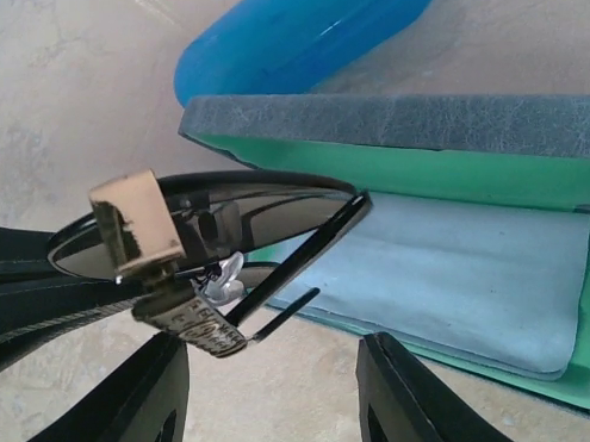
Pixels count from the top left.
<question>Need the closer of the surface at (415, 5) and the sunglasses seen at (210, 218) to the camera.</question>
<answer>sunglasses seen at (210, 218)</answer>
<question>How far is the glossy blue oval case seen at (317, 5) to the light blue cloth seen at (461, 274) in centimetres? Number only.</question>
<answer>14.1</answer>
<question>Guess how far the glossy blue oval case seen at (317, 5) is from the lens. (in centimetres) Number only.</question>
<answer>22.2</answer>
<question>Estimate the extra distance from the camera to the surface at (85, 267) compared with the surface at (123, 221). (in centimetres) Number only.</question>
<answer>2.4</answer>
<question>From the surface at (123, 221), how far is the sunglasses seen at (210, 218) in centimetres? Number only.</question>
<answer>2.0</answer>
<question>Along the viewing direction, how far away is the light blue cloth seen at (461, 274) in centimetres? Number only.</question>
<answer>19.5</answer>
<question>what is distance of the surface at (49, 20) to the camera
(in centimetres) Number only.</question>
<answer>46.3</answer>
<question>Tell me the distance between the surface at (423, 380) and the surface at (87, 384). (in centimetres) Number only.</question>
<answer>29.1</answer>
